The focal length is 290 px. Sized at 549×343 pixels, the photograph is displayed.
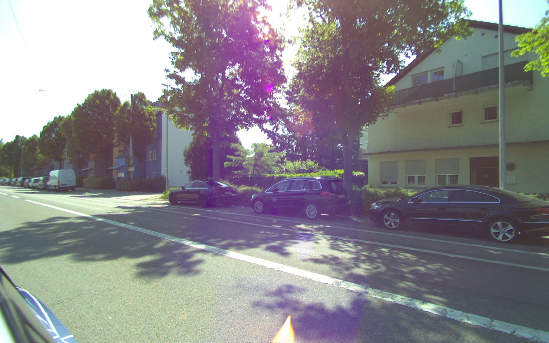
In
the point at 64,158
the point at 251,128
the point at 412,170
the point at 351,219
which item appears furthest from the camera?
the point at 64,158

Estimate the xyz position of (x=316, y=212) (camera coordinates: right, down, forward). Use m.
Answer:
(1.74, 1.54, 10.64)

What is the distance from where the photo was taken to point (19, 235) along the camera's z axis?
7222 millimetres

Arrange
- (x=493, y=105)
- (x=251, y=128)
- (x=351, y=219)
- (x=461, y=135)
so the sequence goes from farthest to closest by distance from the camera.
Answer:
(x=251, y=128), (x=461, y=135), (x=493, y=105), (x=351, y=219)

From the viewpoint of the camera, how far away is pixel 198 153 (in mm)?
25260

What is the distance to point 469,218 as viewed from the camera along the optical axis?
7544 mm

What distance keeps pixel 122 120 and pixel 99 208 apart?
21980 millimetres

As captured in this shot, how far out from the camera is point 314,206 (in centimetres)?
1067

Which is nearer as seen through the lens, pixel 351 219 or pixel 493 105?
pixel 351 219

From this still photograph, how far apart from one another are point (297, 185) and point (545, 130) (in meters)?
12.5

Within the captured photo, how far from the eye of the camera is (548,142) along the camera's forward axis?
12889 mm

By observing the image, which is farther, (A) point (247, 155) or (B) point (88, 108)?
(B) point (88, 108)

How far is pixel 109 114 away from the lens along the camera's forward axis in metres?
38.5

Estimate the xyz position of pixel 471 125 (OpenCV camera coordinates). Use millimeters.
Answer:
(11254, -2443, 15958)

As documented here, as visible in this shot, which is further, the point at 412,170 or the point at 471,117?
the point at 412,170

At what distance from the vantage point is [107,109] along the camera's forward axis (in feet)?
125

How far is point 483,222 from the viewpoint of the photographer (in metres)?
7.38

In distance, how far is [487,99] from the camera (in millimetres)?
15445

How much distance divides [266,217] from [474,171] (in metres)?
12.6

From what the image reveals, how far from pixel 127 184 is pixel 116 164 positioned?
24.8ft

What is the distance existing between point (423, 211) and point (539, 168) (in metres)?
10.3

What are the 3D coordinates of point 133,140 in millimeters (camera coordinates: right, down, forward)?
(-15015, -3183, 31461)

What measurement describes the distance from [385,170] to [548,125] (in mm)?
8402
